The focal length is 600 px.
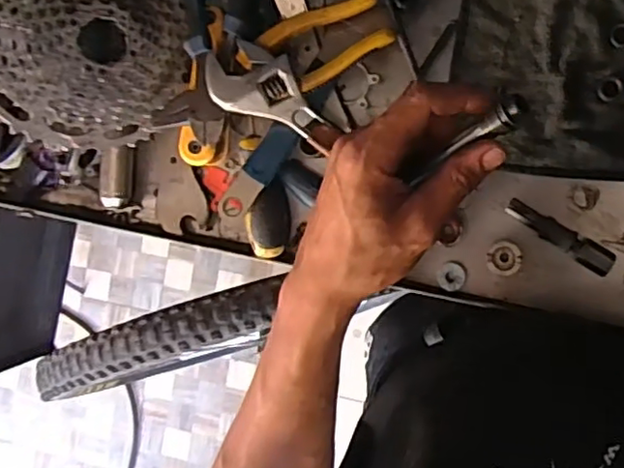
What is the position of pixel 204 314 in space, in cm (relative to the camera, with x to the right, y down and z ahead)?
(-12.4, 9.6, 79.7)

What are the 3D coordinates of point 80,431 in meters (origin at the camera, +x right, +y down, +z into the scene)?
(-0.533, 0.466, 1.652)

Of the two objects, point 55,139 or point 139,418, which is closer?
point 55,139

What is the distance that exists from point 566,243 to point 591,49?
0.16 metres

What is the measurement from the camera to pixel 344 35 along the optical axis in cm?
50.7

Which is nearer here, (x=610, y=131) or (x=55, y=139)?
(x=610, y=131)

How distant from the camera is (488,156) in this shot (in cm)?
31.6

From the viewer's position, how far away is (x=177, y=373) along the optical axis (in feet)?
5.03

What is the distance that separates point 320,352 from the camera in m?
0.36

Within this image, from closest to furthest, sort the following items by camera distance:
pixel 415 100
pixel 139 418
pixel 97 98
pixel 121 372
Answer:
pixel 415 100, pixel 97 98, pixel 121 372, pixel 139 418

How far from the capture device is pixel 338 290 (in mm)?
338

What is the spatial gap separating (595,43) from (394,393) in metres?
0.33

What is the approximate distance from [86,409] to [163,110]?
1.30 meters

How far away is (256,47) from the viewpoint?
47.7 cm

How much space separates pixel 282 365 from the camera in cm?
35.9

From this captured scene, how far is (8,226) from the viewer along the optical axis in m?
0.82

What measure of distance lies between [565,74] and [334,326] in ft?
0.93

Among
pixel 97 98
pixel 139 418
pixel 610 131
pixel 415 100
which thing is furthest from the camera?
pixel 139 418

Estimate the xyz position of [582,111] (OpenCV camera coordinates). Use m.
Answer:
(0.222, -0.100, 0.458)

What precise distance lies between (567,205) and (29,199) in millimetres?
483

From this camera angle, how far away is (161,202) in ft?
1.89

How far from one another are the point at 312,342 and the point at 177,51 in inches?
11.86

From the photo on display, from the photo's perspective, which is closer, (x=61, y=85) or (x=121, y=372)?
(x=61, y=85)
